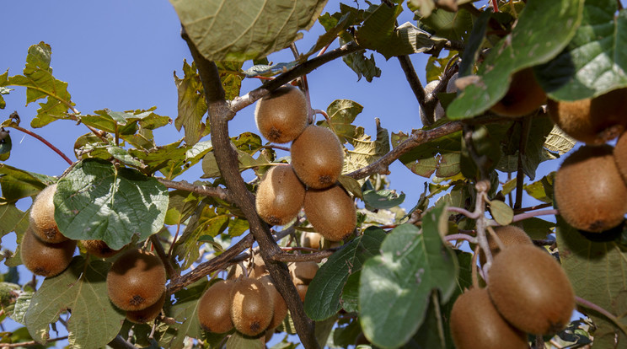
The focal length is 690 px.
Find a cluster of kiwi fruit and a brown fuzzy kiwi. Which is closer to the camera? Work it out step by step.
Cluster of kiwi fruit: pixel (303, 168), depth ≈ 58.8 cm
Brown fuzzy kiwi: pixel (531, 290), depth ≈ 41.7 cm
Comparison: 41.7 < 58.8
Closer to the camera: brown fuzzy kiwi
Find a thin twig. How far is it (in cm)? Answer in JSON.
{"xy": [41, 140], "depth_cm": 67.6}
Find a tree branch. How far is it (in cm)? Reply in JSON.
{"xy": [198, 189], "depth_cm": 61.0}
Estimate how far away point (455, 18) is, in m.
0.663
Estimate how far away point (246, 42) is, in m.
0.498
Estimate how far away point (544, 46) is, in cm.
39.7
